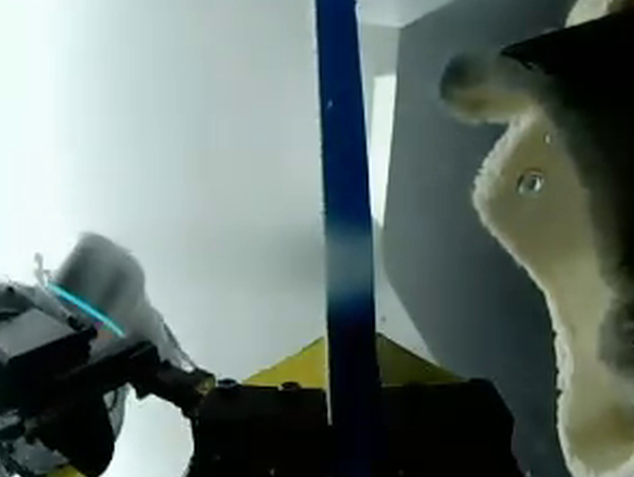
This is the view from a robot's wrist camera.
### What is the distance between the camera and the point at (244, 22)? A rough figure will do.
I'd say 1356 millimetres.

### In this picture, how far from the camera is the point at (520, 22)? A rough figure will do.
The depth is 280 millimetres.

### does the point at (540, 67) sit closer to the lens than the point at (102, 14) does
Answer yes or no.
Yes.

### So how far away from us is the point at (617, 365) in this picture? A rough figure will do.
Somewhere near 76 millimetres.

